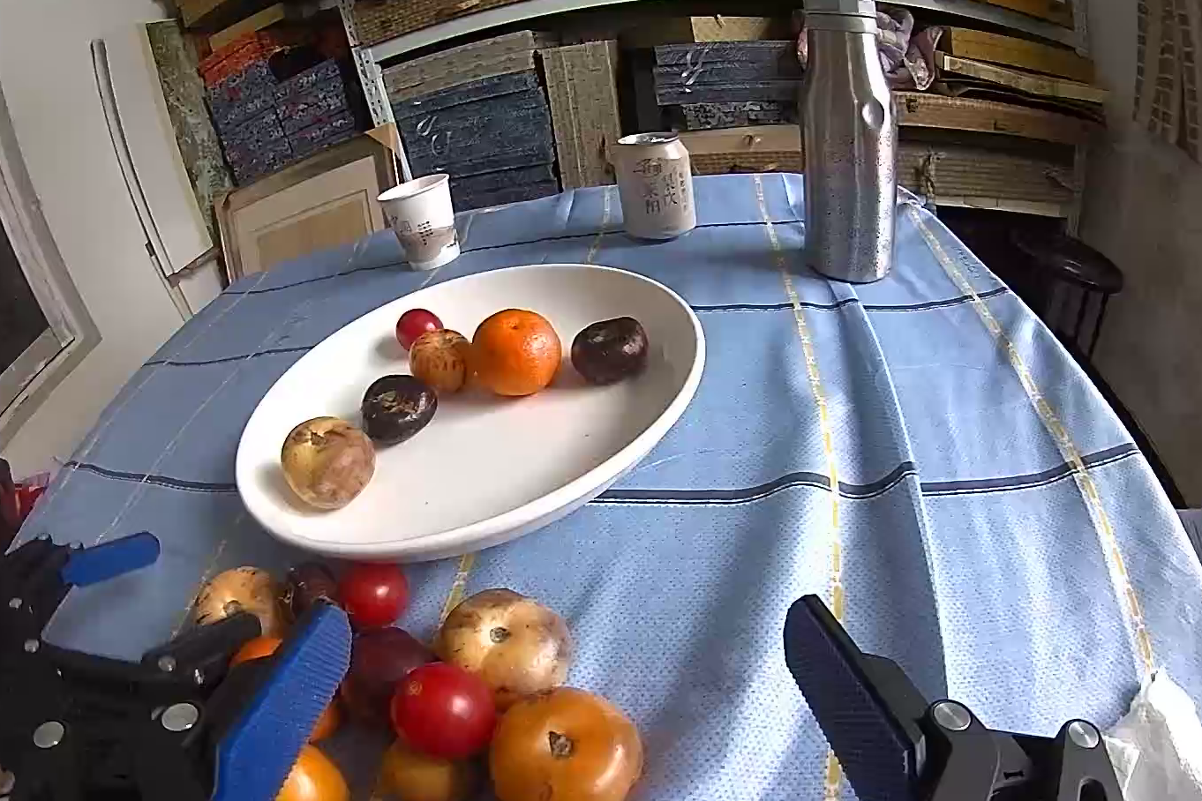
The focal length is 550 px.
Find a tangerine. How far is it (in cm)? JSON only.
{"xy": [517, 350], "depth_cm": 26.7}
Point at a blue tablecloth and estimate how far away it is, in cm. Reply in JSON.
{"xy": [962, 412], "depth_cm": 23.0}
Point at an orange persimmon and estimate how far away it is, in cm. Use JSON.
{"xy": [566, 758], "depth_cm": 12.9}
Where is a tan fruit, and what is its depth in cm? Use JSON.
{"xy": [326, 462], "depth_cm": 22.7}
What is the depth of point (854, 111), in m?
0.27
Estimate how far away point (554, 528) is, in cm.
23.1
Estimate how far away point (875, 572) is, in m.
0.18
